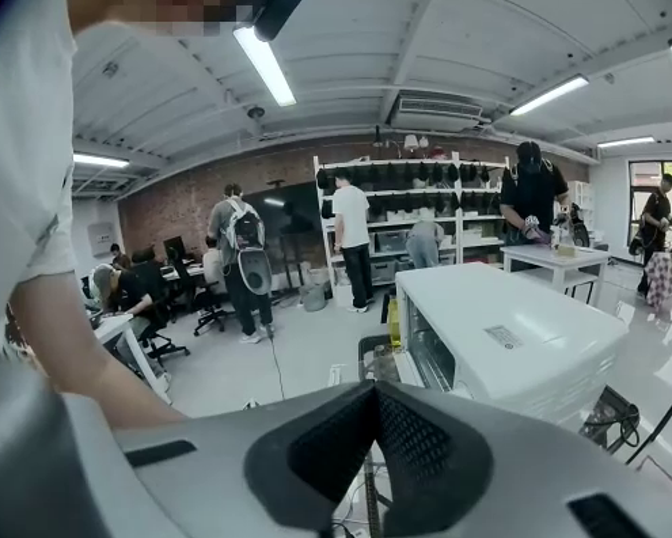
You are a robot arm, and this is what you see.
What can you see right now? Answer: I see a busy workshop-like room with several people standing or sitting at desks, white shelves of dark items and bins against a brick wall, and a white boxy appliance in front of my dark gripper.
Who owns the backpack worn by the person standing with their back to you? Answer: Can't tell from the photo.
The point at [531, 343] is how far from the camera (metres)? Just the number. Answer: 0.16
So which is further, the point at [235, 117] or the oven at [508, 329]? Answer: point at [235, 117]
What is the true 3D distance from the point at [516, 324] to the point at [219, 370] (metres)? Just the number. Answer: 2.44
what depth is the point at [219, 370] at
In metres, please. Just the number. Answer: 1.90
